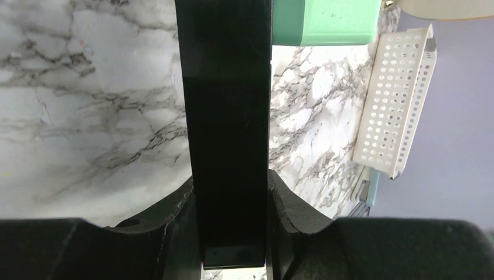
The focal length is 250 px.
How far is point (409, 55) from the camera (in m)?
0.467
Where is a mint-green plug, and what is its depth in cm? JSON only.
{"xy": [323, 20], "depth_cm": 9.9}
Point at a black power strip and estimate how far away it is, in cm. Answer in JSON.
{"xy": [227, 105], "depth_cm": 9.1}
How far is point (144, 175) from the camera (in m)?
0.171
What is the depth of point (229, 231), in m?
0.110
